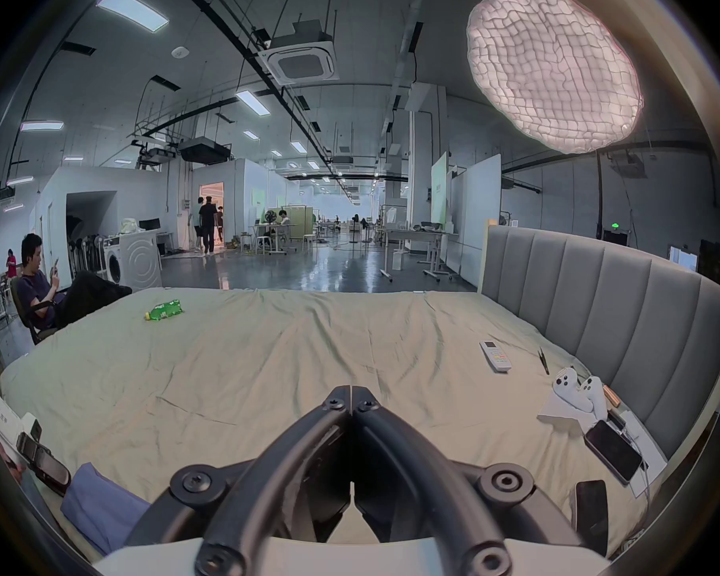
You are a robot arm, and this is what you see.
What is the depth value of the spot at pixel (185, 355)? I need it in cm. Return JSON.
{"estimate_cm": 45.7}
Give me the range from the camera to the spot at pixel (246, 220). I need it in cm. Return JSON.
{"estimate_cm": 621.3}
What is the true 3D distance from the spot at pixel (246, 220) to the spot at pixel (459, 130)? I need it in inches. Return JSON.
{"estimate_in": 282.3}
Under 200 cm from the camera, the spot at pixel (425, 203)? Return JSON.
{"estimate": false}
